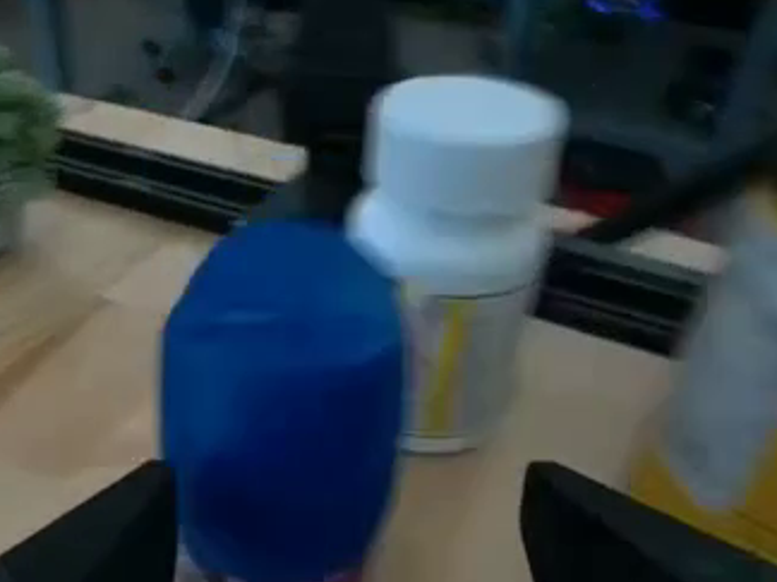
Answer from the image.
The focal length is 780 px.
Depth of the blue-capped bottle at 281,334 from the viewer?
A: 4.5 inches B: 2.6 inches

A

Depth of the white cap from the viewer?
A: 3.5 inches B: 6.9 inches

B

narrower than 3.6 inches, the white cap?
A: No B: Yes

B

